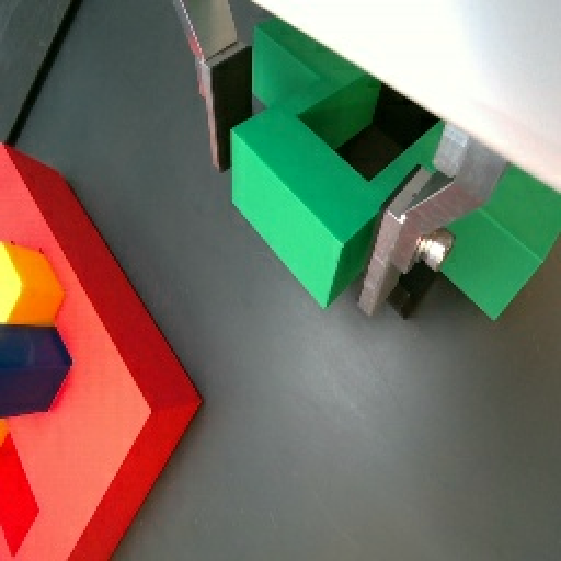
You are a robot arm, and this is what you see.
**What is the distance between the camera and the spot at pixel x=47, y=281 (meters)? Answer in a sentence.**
The estimated depth of the spot at pixel x=47, y=281 from the camera is 0.226 meters.

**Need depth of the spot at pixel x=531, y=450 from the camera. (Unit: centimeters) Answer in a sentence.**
The spot at pixel x=531, y=450 is at a depth of 16.5 centimeters.

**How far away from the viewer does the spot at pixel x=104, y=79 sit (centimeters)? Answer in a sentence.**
From the lens, the spot at pixel x=104, y=79 is about 32.3 centimeters away.

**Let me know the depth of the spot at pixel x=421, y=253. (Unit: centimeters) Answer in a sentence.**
The camera sees the spot at pixel x=421, y=253 at a depth of 11.2 centimeters.

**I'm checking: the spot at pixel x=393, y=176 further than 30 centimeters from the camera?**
Nope

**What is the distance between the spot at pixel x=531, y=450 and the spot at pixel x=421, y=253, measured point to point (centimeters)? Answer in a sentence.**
The vector from the spot at pixel x=531, y=450 to the spot at pixel x=421, y=253 has a length of 11.6 centimeters.

